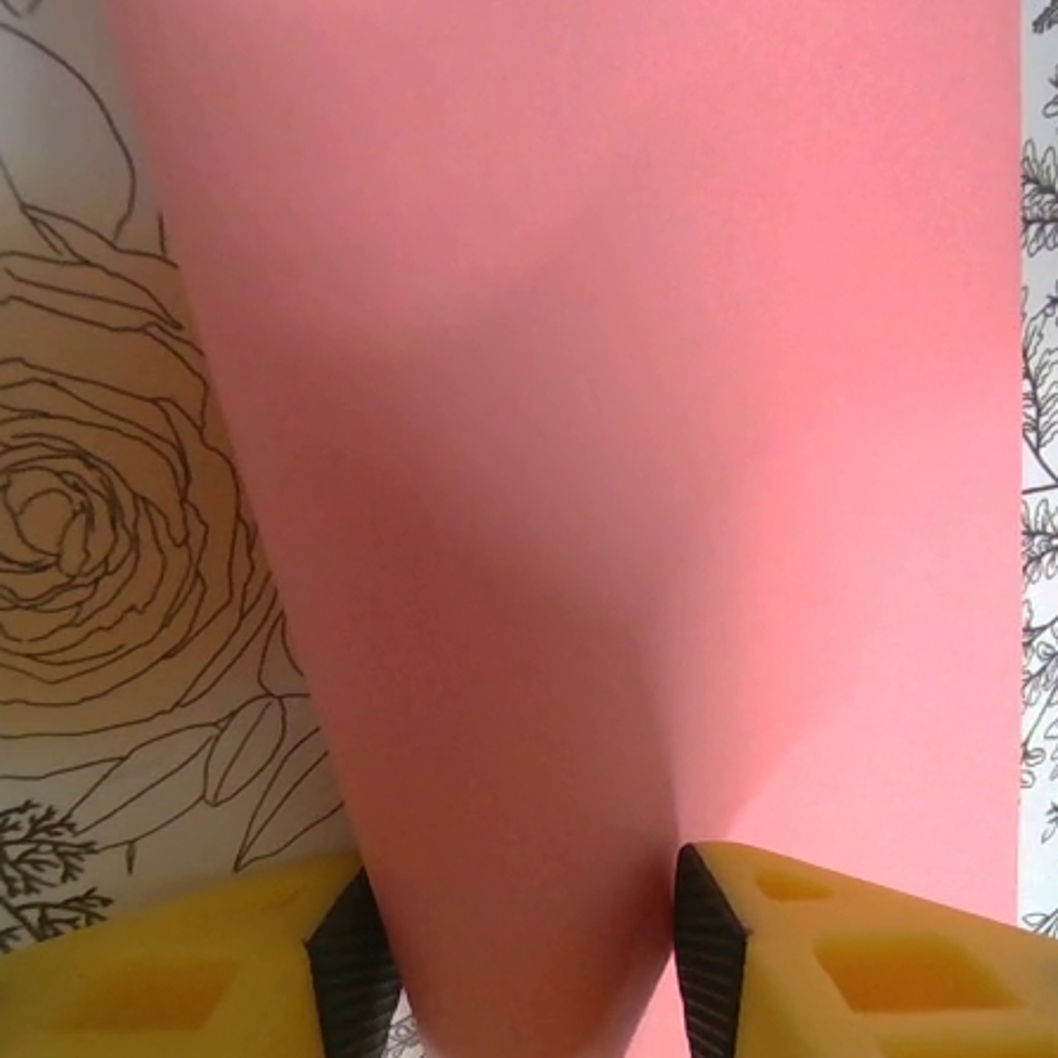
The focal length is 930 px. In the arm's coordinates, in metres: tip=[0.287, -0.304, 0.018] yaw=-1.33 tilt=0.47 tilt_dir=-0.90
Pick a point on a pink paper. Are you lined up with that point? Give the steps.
Pink paper: at (604, 289)
Spot straight below the gripper: (527, 883)
Error right in the image ~ 0.008 m
Error up in the image ~ 0.058 m
Image right, in the arm's axes = (cos(yaw), sin(yaw)) = (cos(-1.33), sin(-1.33)) = (0.238, -0.971)
Image up, in the arm's axes = (-sin(yaw), cos(yaw)) = (0.971, 0.238)
Move = error right * image right + error up * image up = 0.008 * (0.238, -0.971) + 0.058 * (0.971, 0.238) = (0.058, 0.006) m
Goal = tip + move = (0.287, -0.304) + (0.058, 0.006) = (0.345, -0.298) m
Length of the move = sqrt(0.058**2 + 0.006**2) = 0.058 m
Lined up (within 0.02 m)? 0.058 >= 0.02, so no
